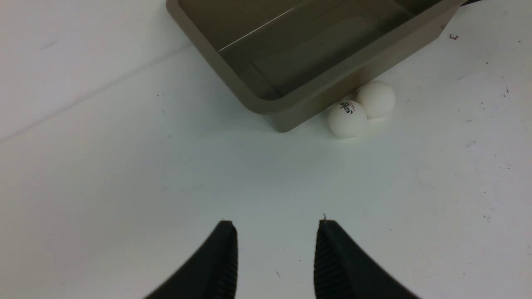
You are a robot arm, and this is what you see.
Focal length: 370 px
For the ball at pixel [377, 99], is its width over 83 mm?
No.

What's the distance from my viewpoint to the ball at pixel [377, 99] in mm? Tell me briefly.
Roughly 395 mm from the viewpoint.

